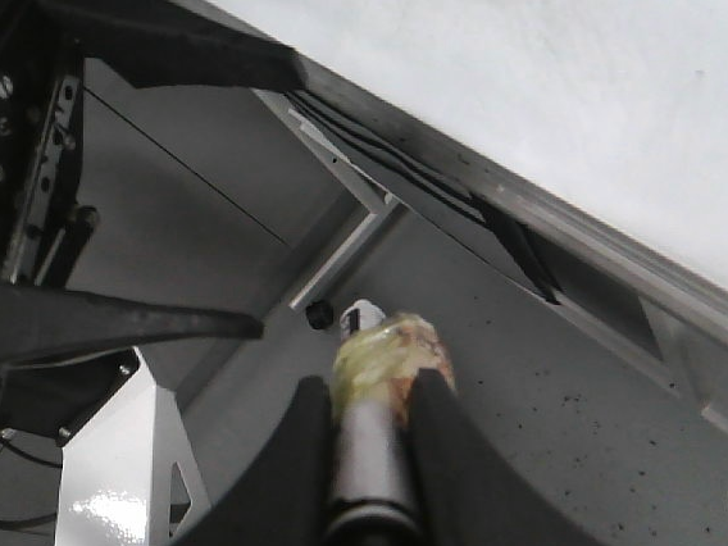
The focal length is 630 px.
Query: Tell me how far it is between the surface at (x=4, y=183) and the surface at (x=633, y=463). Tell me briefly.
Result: Close to 102 cm.
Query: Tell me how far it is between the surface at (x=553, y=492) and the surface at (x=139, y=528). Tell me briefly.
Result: Close to 78 cm.
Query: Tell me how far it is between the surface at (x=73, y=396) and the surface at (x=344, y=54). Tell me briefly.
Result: Close to 34 cm.
